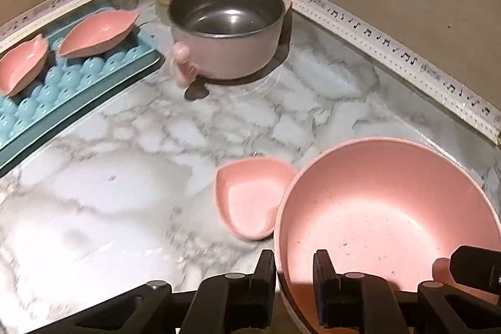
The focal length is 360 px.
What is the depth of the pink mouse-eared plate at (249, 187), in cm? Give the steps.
Actual span ~ 6.7 cm
Opposite edges: (232, 232), (262, 157)
Apparent span = sqrt((262 - 232)**2 + (232 - 157)**2) = 81 px
Distance from the camera = focal length * actual span / apparent span = 360 * 6.7 / 81 = 29.8 cm
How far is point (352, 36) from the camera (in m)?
0.36
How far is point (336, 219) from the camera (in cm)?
18.7
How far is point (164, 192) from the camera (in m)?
0.29
